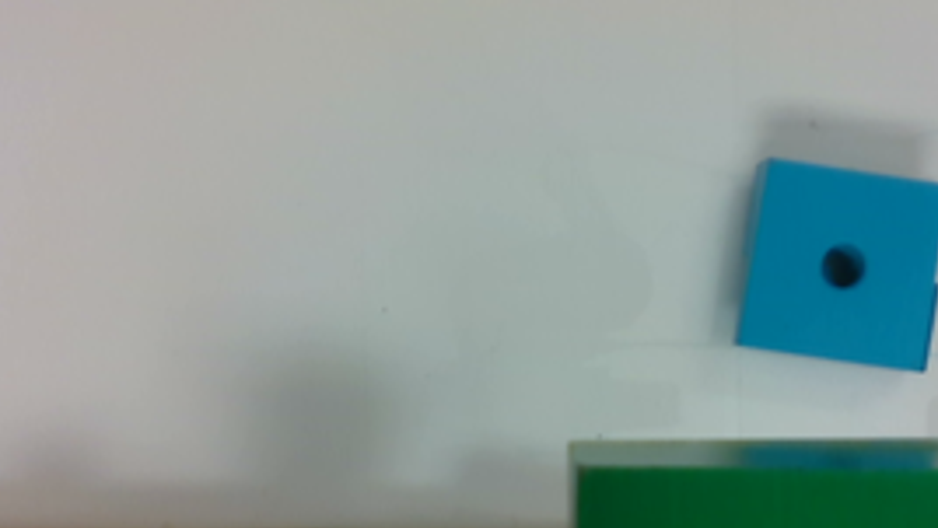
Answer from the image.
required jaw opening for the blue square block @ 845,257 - 68 mm.
